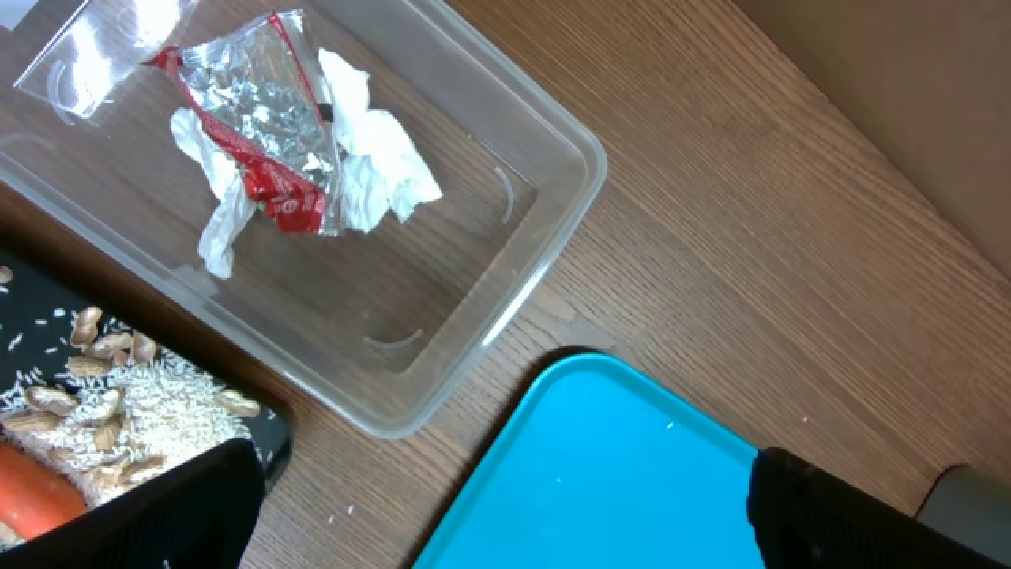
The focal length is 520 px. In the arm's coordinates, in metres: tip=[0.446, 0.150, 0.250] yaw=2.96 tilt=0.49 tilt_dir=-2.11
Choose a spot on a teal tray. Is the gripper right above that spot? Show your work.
Teal tray: pixel (605, 487)
Where the gripper would land: (436, 335)
Error right in the picture ≈ 0.122 m
Error up in the picture ≈ -0.109 m
Picture right, in the arm's axes = (cos(yaw), sin(yaw)) = (cos(2.96), sin(2.96)) = (-0.984, 0.181)
Picture up, in the arm's axes = (-sin(yaw), cos(yaw)) = (-0.181, -0.984)
Move = error right × picture right + error up × picture up = 0.122 × (-0.984, 0.181) + (-0.109) × (-0.181, -0.984) = (-0.100, 0.129) m
Goal = tip + move = (0.446, 0.150) + (-0.100, 0.129) = (0.346, 0.279) m
Length of the move = √((-0.100)² + 0.129²) = 0.163 m
Lined up (within 0.02 m)? 0.163 ≥ 0.02, so no
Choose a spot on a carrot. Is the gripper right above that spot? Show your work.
Carrot: pixel (40, 498)
Where the gripper would land: (436, 335)
Error right in the picture ≈ -0.220 m
Error up in the picture ≈ -0.088 m
Picture right, in the arm's axes = (cos(yaw), sin(yaw)) = (cos(2.96), sin(2.96)) = (-0.984, 0.181)
Picture up, in the arm's axes = (-sin(yaw), cos(yaw)) = (-0.181, -0.984)
Move = error right × picture right + error up × picture up = -0.220 × (-0.984, 0.181) + (-0.088) × (-0.181, -0.984) = (0.232, 0.047) m
Goal = tip + move = (0.446, 0.150) + (0.232, 0.047) = (0.678, 0.197) m
Length of the move = √(0.232² + 0.047²) = 0.237 m
Lined up (within 0.02 m)? 0.237 ≥ 0.02, so no
